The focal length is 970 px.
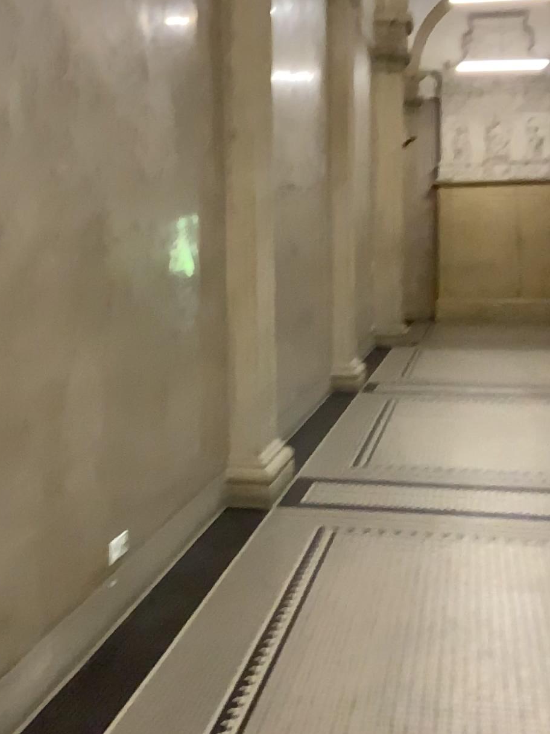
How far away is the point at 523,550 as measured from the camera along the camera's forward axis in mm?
4668

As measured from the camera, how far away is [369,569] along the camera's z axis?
14.5 feet

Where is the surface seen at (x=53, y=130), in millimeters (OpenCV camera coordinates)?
(-744, -794, 3198)

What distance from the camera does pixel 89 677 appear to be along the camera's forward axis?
3.43 metres

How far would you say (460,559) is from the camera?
4.54m

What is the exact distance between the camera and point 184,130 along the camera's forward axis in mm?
4686

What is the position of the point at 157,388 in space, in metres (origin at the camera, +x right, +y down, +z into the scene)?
(-0.53, 0.09, 4.38)

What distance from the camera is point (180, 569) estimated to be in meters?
4.42

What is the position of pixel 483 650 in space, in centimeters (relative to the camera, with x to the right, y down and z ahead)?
(75, 102, 358)

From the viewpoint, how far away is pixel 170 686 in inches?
130

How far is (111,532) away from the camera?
388 centimetres

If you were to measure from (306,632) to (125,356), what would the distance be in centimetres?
129

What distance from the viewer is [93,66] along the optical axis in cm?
354
